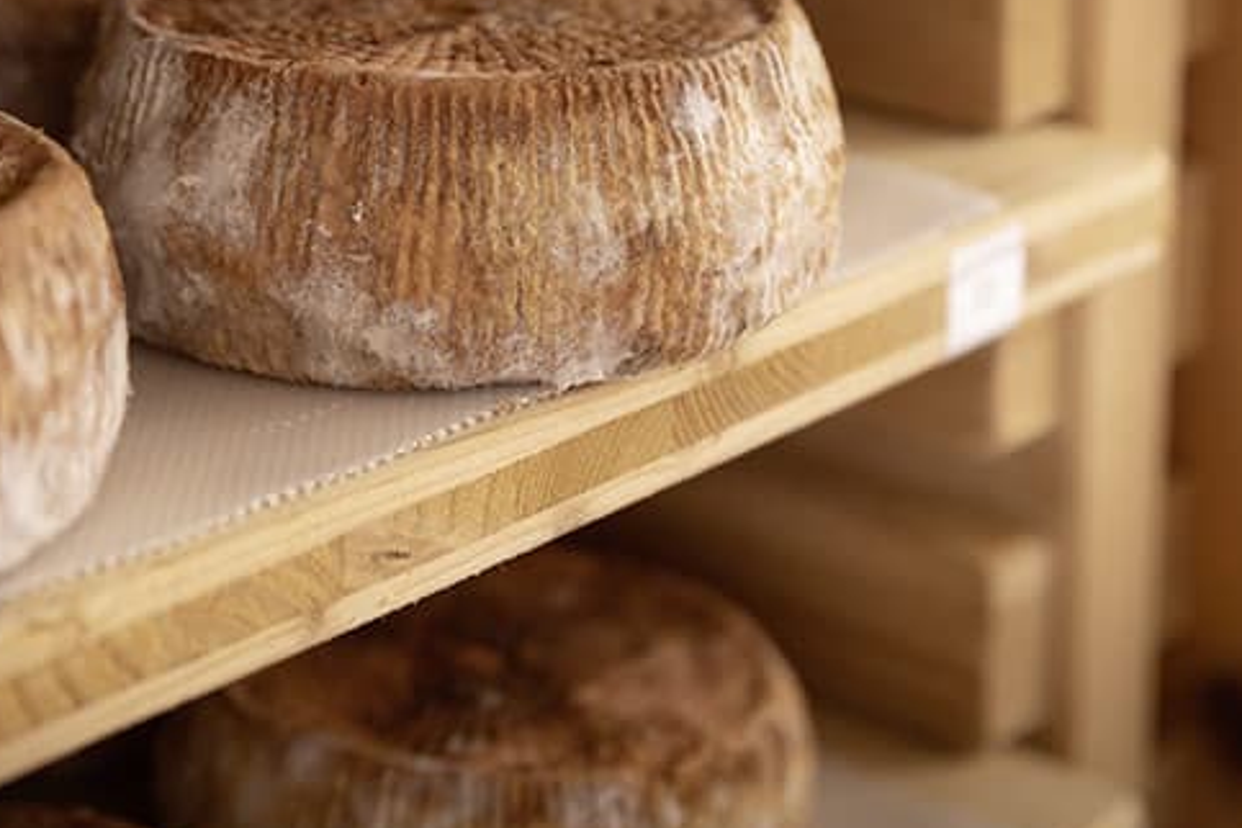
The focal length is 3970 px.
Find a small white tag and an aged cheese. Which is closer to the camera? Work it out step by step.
Small white tag: at (986, 289), depth ≈ 125.8 cm
Aged cheese: at (461, 155), depth ≈ 110.3 cm
Comparison: 110.3 < 125.8
Answer: aged cheese
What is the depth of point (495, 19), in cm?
117.7
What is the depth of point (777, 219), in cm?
114.5
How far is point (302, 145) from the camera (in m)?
1.109
